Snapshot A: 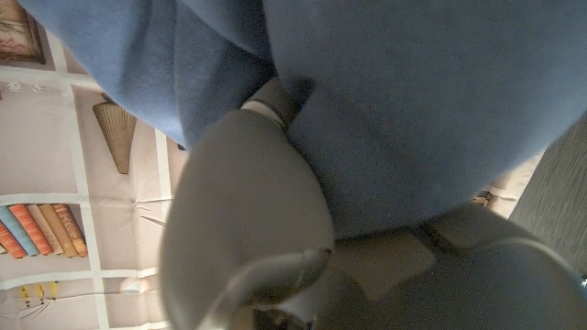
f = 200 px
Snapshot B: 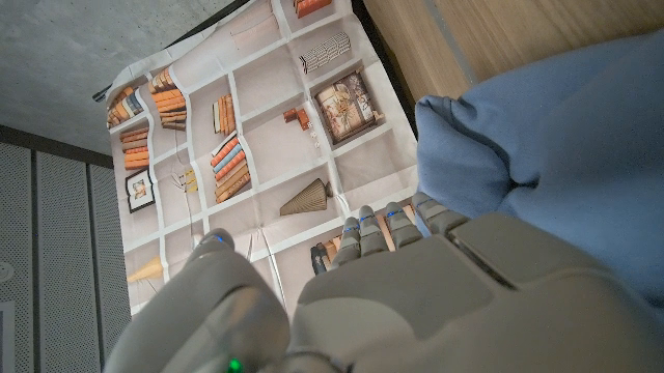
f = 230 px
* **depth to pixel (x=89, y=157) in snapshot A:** 15.2 inches
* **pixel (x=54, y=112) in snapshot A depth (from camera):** 14.1 inches
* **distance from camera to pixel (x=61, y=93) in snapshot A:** 14.0 inches
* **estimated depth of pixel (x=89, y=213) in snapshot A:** 16.1 inches
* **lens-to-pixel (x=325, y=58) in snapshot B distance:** 24.0 inches
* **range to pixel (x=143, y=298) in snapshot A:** 18.6 inches
